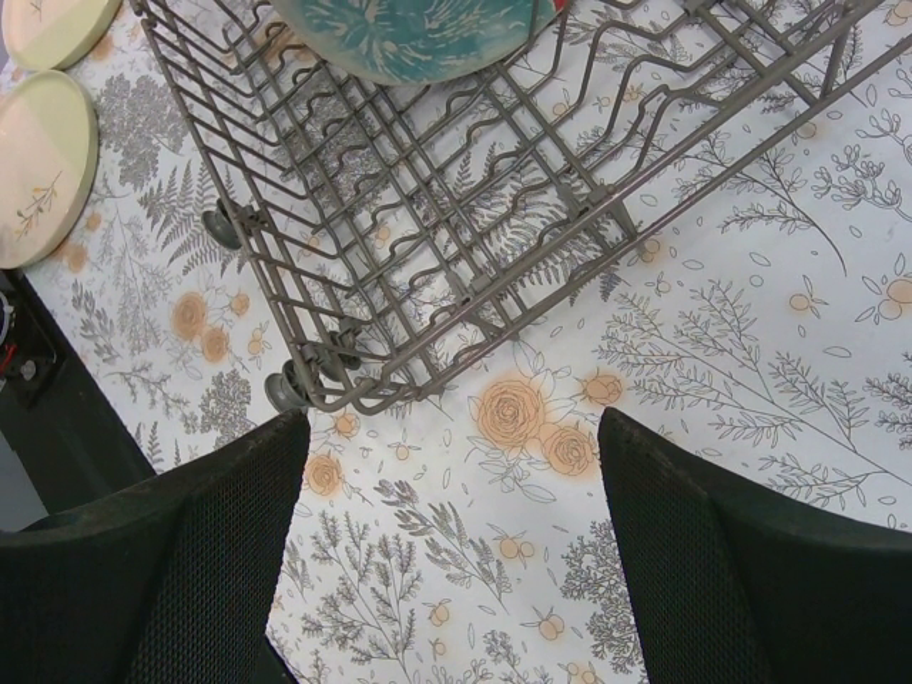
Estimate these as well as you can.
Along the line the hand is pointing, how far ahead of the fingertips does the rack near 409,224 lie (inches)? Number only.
8.9
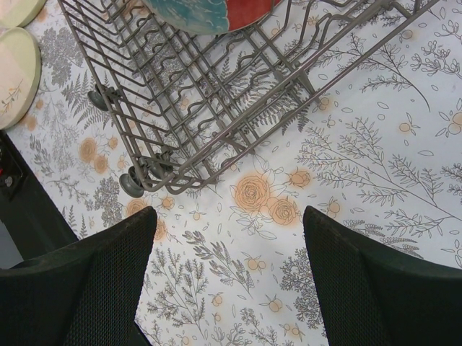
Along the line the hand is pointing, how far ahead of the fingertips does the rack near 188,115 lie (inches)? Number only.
8.3
